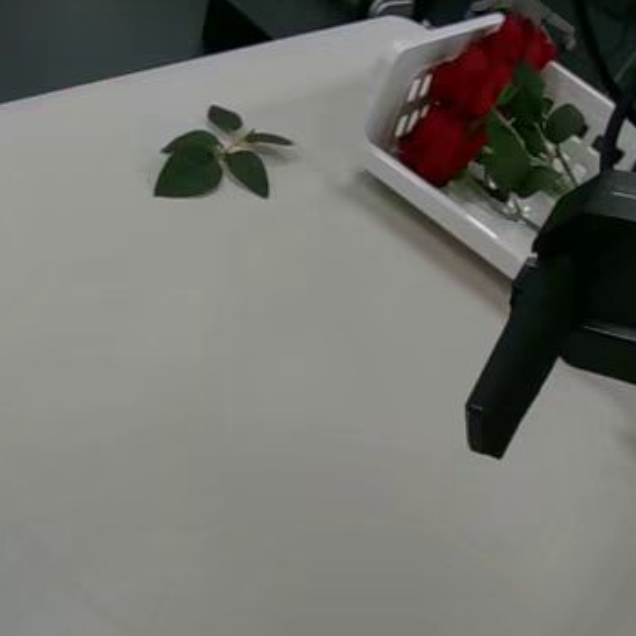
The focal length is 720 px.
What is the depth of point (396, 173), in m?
0.67
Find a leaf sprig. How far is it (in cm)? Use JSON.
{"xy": [191, 164], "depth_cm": 60.5}
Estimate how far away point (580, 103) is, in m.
0.81
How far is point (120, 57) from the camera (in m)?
2.08
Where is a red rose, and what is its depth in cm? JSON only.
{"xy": [438, 147], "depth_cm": 68.6}
